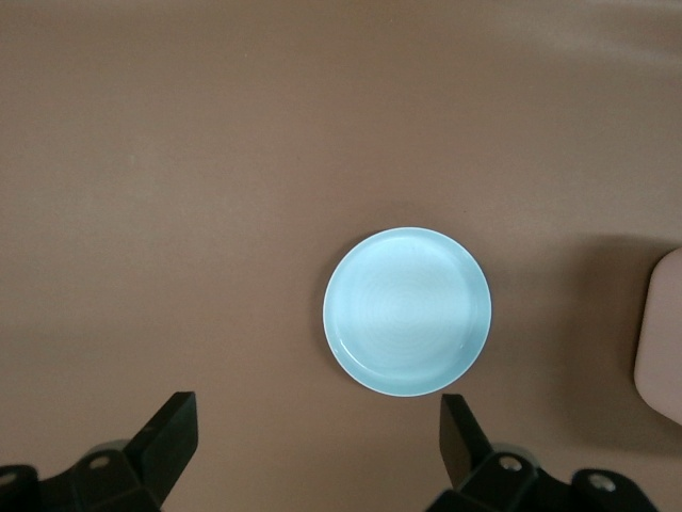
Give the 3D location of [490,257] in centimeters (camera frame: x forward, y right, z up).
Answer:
(47.3, 16.8, 0.3)

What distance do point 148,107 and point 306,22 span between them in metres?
0.194

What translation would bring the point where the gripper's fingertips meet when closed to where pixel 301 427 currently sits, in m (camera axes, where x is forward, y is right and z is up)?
(0.302, -0.039, -0.126)

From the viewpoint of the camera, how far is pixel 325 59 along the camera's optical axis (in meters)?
0.451

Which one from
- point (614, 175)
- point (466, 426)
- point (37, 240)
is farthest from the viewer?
point (614, 175)

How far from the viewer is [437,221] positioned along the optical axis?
46.8cm

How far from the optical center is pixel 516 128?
18.47 inches

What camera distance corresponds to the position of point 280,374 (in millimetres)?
462

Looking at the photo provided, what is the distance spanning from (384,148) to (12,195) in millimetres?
401

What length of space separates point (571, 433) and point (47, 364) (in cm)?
60.2

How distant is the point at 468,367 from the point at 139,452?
1.317 feet

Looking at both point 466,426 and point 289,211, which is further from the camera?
point 289,211

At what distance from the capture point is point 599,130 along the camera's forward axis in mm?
476

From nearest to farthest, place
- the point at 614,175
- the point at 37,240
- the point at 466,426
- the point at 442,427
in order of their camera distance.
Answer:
the point at 466,426 → the point at 442,427 → the point at 37,240 → the point at 614,175

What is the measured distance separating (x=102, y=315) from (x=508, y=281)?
0.455m

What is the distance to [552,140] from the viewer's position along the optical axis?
47.3 centimetres

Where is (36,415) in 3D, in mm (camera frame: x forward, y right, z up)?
(446, -335, -168)

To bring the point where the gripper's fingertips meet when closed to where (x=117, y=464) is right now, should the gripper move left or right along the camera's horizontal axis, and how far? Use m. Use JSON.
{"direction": "left", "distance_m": 0.048}

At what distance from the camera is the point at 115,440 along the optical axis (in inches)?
17.81

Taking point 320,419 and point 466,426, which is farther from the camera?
point 320,419

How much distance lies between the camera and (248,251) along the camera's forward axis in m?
0.454

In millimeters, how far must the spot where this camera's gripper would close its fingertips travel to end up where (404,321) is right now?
310

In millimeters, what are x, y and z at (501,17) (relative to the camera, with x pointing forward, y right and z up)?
(463, 177, 274)

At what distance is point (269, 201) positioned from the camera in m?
0.454

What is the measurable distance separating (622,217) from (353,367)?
36.1 centimetres

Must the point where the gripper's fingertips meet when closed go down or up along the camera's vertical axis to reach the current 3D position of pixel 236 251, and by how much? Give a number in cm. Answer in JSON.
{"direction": "up", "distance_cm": 7.3}
